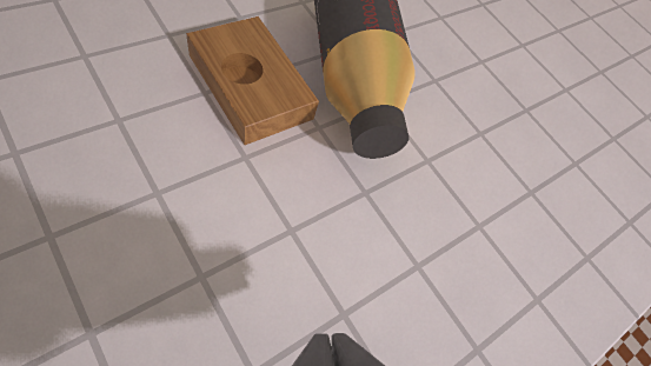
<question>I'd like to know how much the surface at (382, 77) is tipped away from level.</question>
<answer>Approx. 26°</answer>
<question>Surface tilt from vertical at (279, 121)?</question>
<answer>Approx. 1°</answer>
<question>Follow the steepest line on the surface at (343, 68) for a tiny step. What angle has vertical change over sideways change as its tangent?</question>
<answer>Approx. 61°</answer>
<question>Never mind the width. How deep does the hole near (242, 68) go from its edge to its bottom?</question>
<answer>Approx. 1.1 cm</answer>
